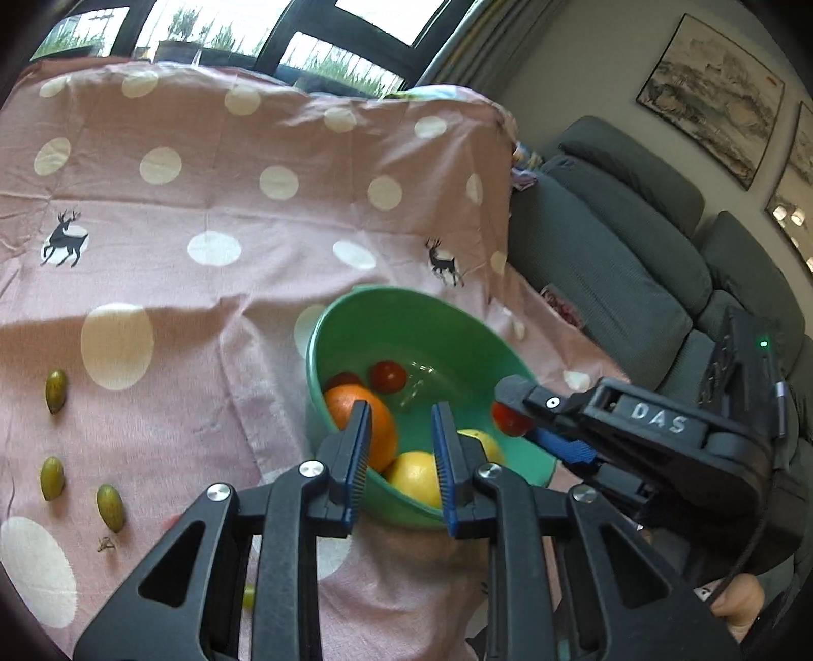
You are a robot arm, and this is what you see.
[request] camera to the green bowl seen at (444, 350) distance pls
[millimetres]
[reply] 302 millimetres
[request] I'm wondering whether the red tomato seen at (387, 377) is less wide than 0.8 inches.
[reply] no
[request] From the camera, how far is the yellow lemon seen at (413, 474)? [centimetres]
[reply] 17.7 centimetres
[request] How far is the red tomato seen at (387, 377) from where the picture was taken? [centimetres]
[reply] 26.6 centimetres
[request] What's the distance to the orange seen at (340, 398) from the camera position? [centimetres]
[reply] 18.3 centimetres
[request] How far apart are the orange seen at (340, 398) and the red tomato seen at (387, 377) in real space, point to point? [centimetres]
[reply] 8.6 centimetres
